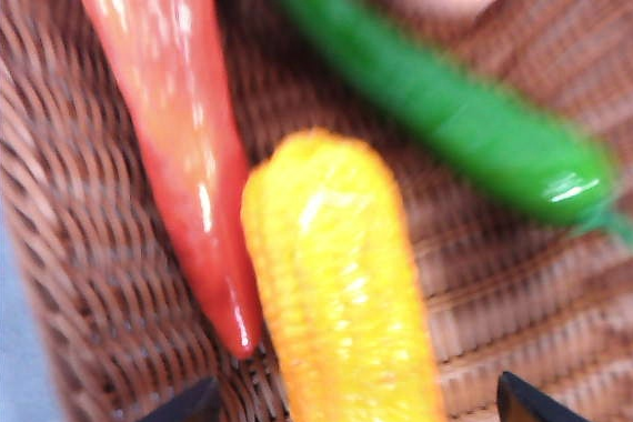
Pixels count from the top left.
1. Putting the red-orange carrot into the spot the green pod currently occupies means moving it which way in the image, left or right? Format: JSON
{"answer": "right"}
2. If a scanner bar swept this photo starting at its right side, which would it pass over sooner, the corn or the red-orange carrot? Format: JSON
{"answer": "the corn"}
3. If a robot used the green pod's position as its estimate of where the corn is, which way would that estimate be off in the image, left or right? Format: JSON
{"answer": "right"}
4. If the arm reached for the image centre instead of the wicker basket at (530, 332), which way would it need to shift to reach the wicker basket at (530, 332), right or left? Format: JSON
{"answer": "right"}
